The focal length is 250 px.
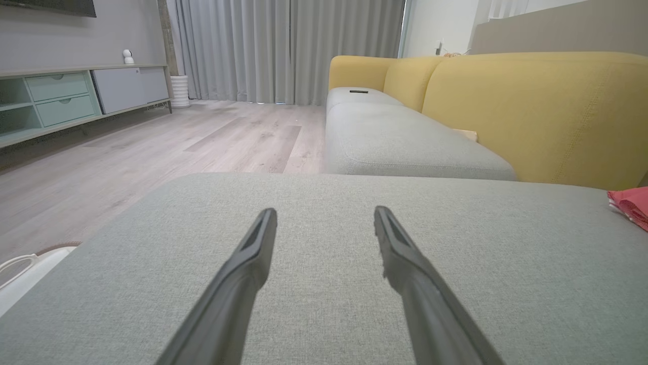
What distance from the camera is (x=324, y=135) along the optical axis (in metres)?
2.219

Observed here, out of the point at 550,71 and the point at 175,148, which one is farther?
the point at 175,148

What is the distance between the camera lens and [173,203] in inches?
15.57

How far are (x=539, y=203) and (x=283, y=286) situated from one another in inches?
18.42

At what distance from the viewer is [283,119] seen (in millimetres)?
2714

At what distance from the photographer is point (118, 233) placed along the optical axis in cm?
32.8

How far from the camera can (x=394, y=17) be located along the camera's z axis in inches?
128.04

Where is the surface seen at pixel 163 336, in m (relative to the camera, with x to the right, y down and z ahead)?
(-0.136, 0.122, 0.204)

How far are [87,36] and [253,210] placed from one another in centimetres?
281.7

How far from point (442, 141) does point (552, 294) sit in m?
0.677

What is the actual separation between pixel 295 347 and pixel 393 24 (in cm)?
403.7

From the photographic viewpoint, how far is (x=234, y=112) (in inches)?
115.39

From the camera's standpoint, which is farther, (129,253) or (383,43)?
(383,43)

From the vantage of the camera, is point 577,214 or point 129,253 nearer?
point 129,253

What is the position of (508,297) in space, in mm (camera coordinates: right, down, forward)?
(189, 107, 246)

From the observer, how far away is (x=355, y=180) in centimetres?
48.8

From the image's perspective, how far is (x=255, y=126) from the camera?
2.393 m

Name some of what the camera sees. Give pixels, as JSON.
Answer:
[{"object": "garment", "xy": [631, 205]}]
